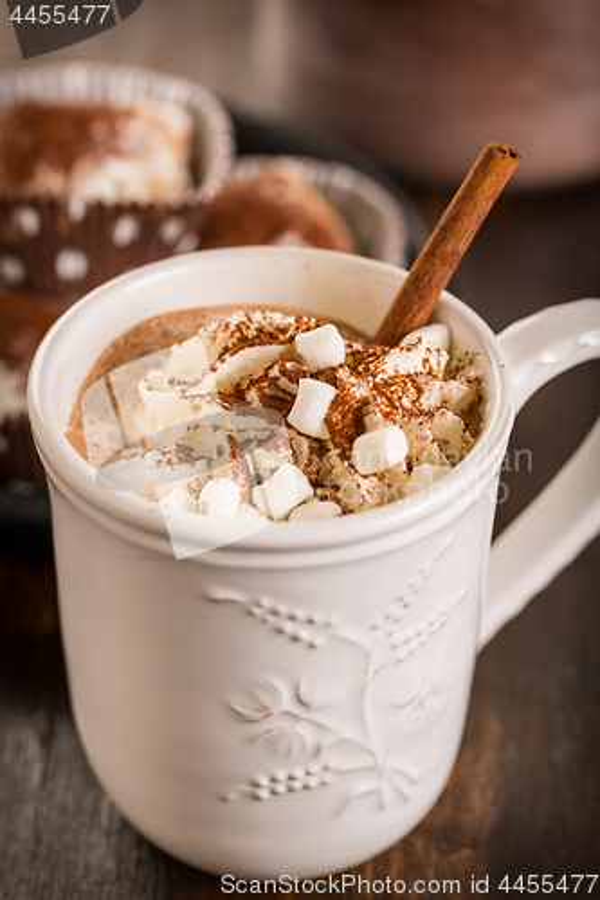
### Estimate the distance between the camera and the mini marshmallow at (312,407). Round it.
Maybe 21 cm.

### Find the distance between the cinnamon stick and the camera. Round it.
23 cm from the camera.

